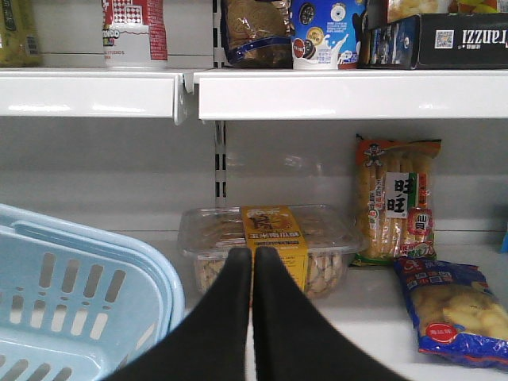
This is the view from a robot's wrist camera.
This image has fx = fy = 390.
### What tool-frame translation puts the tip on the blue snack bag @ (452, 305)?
228 millimeters to the right, 223 millimeters down and 264 millimeters forward to reach the blue snack bag @ (452, 305).

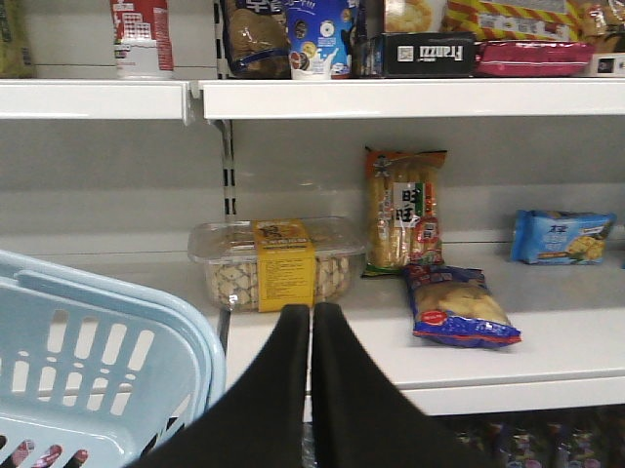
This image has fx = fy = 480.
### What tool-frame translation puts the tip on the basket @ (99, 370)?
134 millimeters to the left, 131 millimeters down and 156 millimeters forward to reach the basket @ (99, 370).

